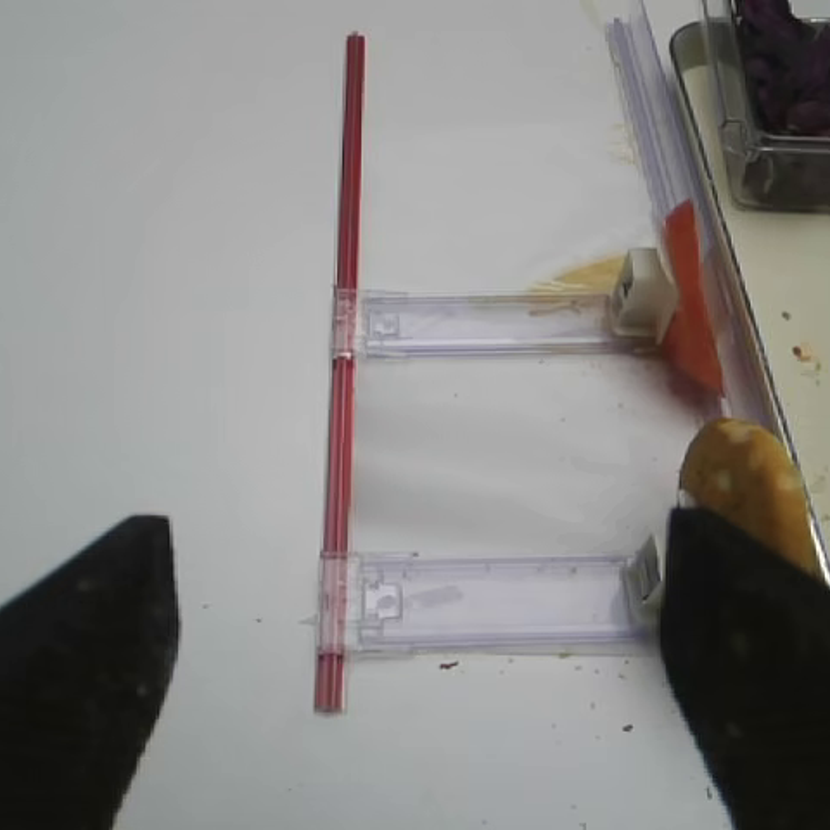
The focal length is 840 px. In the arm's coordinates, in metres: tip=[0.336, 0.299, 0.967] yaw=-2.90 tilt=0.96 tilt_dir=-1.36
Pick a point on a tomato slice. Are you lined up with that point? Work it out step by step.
Tomato slice: pixel (690, 312)
Where the gripper would land if lowered vertically: (396, 792)
Gap right in the picture ~ 0.124 m
Gap up in the picture ~ 0.176 m
Picture right, in the arm's axes = (cos(yaw), sin(yaw)) = (cos(-2.90), sin(-2.90)) = (-0.971, -0.239)
Picture up, in the arm's axes = (-sin(yaw), cos(yaw)) = (0.239, -0.971)
Move = gap right * picture right + gap up * picture up = 0.124 * (-0.971, -0.239) + 0.176 * (0.239, -0.971) = (-0.078, -0.201) m
Target = tip + move = (0.336, 0.299) + (-0.078, -0.201) = (0.258, 0.098) m
Length of the move = sqrt((-0.078)**2 + (-0.201)**2) = 0.216 m
Lined up (within 0.02 m)? 0.216 >= 0.02, so no
